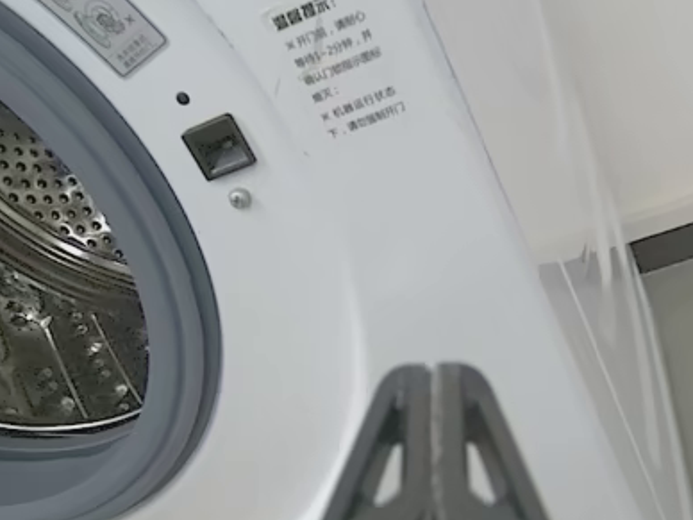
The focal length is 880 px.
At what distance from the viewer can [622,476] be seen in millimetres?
387

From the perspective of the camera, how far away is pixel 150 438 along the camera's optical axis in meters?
0.439

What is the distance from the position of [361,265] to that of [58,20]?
0.142 meters

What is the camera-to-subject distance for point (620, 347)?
1.697ft

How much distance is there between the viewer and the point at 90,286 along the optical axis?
0.860 meters

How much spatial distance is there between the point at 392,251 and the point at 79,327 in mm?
562

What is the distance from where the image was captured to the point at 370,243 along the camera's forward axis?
0.342 m

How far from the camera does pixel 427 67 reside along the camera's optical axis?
0.304 m

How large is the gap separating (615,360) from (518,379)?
0.464 feet

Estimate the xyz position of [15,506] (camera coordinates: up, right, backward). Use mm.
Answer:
(-138, -186, -498)

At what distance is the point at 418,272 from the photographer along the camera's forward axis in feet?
1.134

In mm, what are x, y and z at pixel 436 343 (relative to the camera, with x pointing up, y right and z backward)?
(-34, 37, -360)

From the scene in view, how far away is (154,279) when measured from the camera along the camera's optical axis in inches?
15.33

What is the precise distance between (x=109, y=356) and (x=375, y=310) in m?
0.495

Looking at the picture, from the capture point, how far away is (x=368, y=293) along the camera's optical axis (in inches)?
13.91

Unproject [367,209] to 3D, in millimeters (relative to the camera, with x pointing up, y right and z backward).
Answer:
(19, 8, -335)
